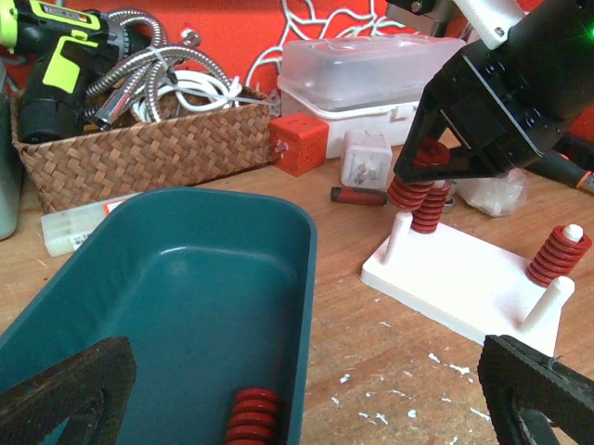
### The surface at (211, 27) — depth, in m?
0.523

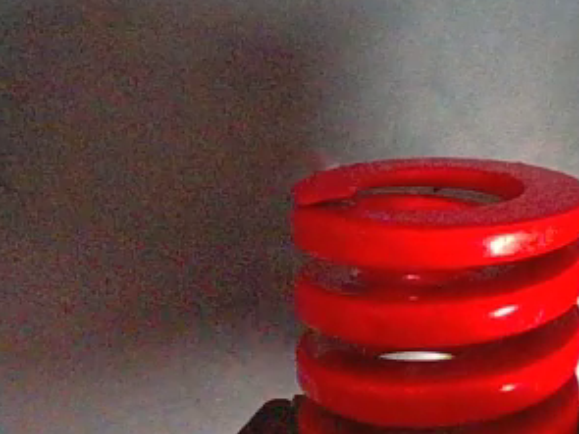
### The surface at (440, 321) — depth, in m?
0.068

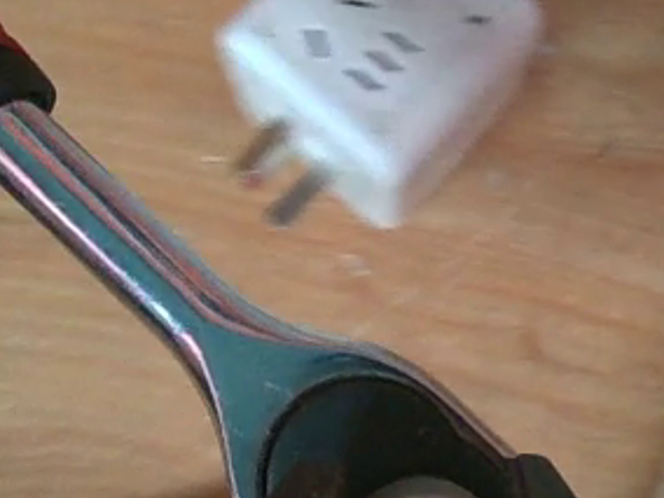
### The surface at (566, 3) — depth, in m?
0.267

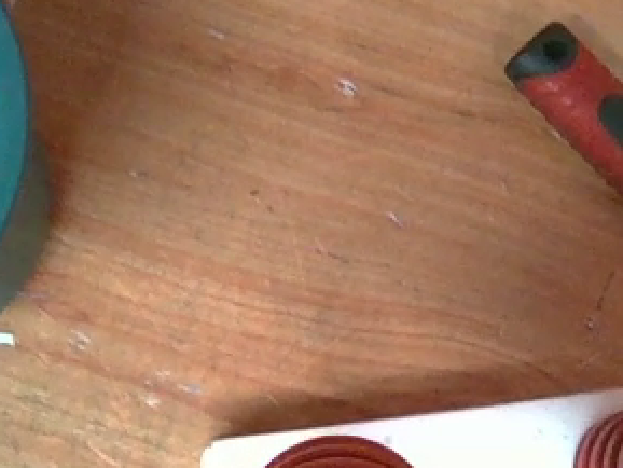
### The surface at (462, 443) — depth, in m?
0.192

